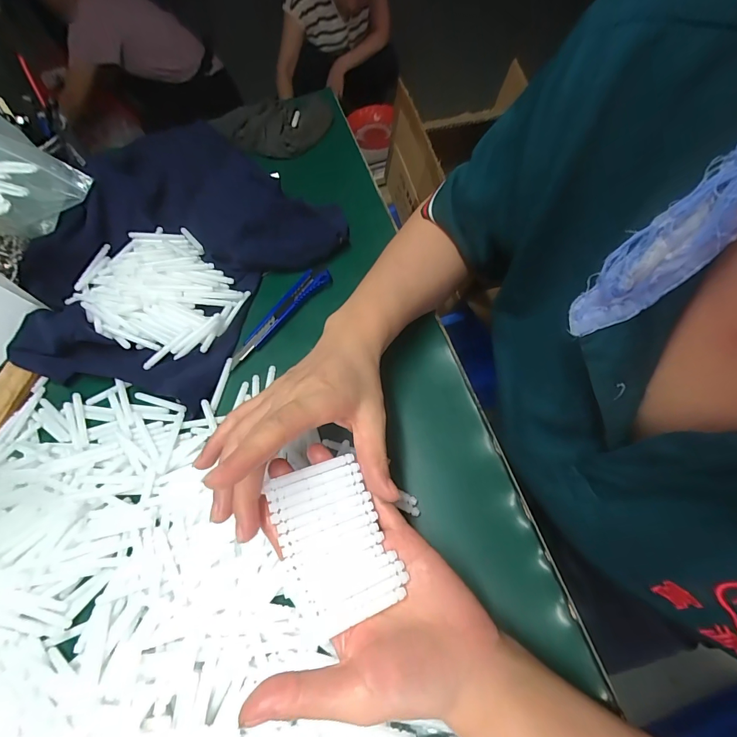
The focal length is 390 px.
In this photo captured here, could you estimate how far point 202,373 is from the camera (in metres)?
0.36

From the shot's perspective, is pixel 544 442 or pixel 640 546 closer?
pixel 640 546

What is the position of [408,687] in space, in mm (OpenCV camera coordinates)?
(18, 146, 177)

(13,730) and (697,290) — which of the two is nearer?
(697,290)

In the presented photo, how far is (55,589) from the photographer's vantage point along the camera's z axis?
28.0cm

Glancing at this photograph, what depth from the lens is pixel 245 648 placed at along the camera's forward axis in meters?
0.25

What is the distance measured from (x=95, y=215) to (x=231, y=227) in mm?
146

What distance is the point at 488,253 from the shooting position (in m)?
0.28

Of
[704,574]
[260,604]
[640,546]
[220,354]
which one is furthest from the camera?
[220,354]

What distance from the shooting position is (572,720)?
0.612ft

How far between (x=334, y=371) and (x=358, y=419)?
35 mm

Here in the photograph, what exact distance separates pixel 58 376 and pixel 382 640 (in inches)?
14.54

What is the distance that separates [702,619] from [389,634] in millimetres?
159

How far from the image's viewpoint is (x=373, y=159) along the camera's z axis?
1276 mm

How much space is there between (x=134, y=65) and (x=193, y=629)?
4.795 ft

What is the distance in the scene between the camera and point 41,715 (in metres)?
0.24

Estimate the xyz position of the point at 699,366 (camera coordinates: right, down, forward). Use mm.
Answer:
(151, -1, 176)

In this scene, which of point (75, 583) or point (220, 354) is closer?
point (75, 583)

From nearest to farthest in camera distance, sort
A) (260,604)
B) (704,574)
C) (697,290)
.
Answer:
(697,290) → (704,574) → (260,604)

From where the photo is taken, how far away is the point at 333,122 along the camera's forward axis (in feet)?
1.67

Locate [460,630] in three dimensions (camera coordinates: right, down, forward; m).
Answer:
(0.047, 0.135, 0.199)

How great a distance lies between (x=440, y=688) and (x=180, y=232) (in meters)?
0.46

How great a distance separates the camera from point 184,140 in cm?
48.6
